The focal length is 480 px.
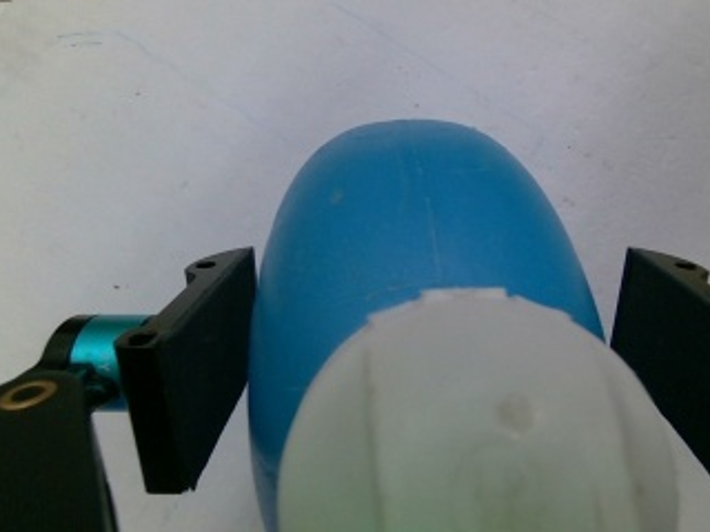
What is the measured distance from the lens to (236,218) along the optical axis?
234mm

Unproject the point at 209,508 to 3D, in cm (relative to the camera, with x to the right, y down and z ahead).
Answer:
(-6.5, 10.9, 22.2)

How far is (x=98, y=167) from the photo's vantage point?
24.0cm

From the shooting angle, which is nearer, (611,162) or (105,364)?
(105,364)

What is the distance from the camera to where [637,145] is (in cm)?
23.0

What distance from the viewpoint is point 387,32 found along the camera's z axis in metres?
0.241

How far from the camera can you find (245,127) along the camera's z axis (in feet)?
0.784

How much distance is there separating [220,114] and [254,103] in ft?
0.056

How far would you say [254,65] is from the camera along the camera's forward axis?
242mm

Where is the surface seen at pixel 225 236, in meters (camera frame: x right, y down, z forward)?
(-0.061, -0.014, 0.234)

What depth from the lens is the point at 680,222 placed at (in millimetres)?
225

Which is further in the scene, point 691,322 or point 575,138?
point 575,138

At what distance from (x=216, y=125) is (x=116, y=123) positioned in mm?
48

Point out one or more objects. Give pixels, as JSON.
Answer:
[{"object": "white ribbed cap", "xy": [480, 417]}, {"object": "rounded blue shoulder", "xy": [413, 242]}]

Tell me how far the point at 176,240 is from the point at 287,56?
10.5 centimetres

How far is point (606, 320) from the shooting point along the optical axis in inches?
8.75

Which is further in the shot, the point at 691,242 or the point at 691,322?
the point at 691,242

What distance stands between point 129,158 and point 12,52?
0.079m
